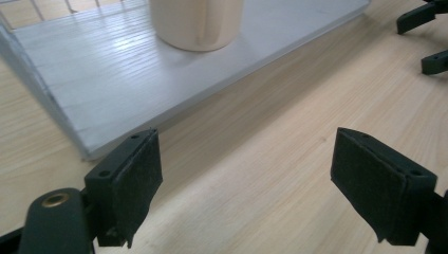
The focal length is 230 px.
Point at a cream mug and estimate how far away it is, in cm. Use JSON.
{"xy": [194, 23], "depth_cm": 18.1}
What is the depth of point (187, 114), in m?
0.185
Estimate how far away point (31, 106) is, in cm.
17.1
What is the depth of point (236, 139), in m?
0.178
